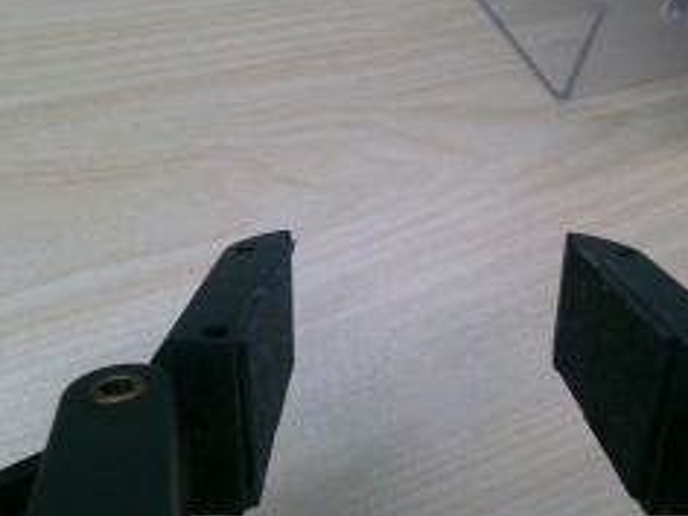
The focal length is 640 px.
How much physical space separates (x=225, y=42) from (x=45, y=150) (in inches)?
2.60

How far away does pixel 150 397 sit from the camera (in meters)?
0.07

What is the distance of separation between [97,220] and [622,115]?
0.530ft

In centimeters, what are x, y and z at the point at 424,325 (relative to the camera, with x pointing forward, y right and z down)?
(15.2, 2.0, 1.6)

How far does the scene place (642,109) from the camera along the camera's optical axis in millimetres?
205

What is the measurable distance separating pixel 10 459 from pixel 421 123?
137mm

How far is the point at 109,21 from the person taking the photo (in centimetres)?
20.8

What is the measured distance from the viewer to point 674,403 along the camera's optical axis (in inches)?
2.87

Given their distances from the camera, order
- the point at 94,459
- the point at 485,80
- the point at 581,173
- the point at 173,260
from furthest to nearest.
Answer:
1. the point at 485,80
2. the point at 581,173
3. the point at 173,260
4. the point at 94,459

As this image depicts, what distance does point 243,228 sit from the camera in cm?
16.5

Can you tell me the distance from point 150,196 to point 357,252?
5.6 centimetres

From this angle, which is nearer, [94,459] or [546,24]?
[94,459]

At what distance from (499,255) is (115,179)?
0.339 ft

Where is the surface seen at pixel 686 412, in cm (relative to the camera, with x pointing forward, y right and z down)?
(7.3, 4.2, 1.9)

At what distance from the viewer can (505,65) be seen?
8.33 inches

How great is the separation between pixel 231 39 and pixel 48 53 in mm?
54

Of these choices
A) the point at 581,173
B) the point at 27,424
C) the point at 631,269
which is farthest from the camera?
the point at 581,173

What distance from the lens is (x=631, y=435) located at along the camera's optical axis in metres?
0.08

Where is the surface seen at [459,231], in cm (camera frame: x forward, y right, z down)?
(17.0, 3.1, -0.7)

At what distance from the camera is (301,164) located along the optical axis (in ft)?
0.59

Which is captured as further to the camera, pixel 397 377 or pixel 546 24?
pixel 546 24

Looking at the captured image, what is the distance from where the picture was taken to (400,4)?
0.23 m

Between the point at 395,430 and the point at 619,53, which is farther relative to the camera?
the point at 619,53
